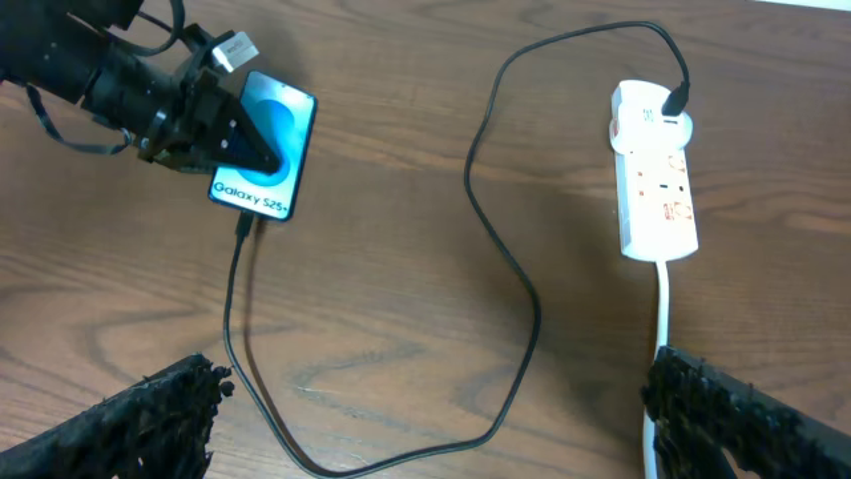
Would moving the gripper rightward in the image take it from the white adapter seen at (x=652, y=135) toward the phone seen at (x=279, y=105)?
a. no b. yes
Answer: a.
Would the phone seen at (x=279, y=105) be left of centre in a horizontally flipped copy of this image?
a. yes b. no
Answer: b.
